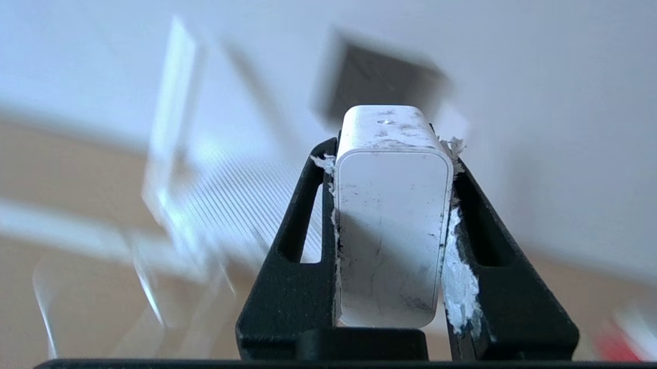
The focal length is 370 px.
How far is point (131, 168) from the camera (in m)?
0.424
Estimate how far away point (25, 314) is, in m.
0.303
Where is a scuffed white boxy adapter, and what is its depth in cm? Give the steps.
Pixel: (393, 170)
Edges: (337, 215), (448, 217)
Apparent span = √((448 − 337)² + (217 − 215)²) = 111 px
Real span ≈ 3.1 cm
Depth = focal length × real span ÷ apparent span = 370 × 3.1 ÷ 111 = 10.3 cm
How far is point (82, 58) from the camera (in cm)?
35.3
